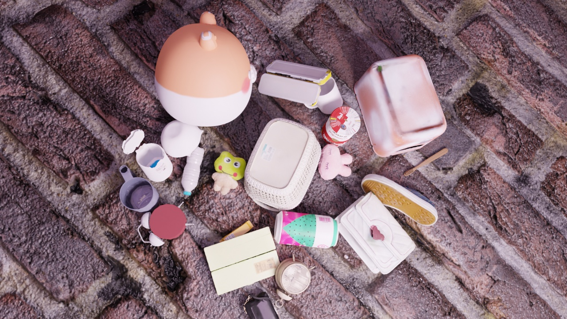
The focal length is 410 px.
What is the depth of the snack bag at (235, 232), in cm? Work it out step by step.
Endpoints: (220, 242), (250, 221)
Physical size ≈ 10.2 cm
Apparent size = √((250 - 220)² + (242 - 221)²) = 37 px
Distance = focal length · physical size / apparent size = 410 · 10.2 / 37 = 113.0 cm
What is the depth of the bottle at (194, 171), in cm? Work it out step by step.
Endpoints: (197, 146), (186, 195)
Physical size ≈ 14.0 cm
Apparent size = √((197 - 186)² + (195 - 146)²) = 50 px
Distance = focal length · physical size / apparent size = 410 · 14.0 / 50 = 114.8 cm
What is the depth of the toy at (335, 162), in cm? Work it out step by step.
Endpoints: (331, 143), (331, 179)
Physical size ≈ 10.5 cm
Apparent size = 179 - 143 = 36 px
Distance = focal length · physical size / apparent size = 410 · 10.5 / 36 = 119.6 cm
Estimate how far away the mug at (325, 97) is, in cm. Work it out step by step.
Endpoints: (304, 105), (335, 81)
Physical size ≈ 11.4 cm
Apparent size = √((335 - 304)² + (105 - 81)²) = 39 px
Distance = focal length · physical size / apparent size = 410 · 11.4 / 39 = 119.8 cm
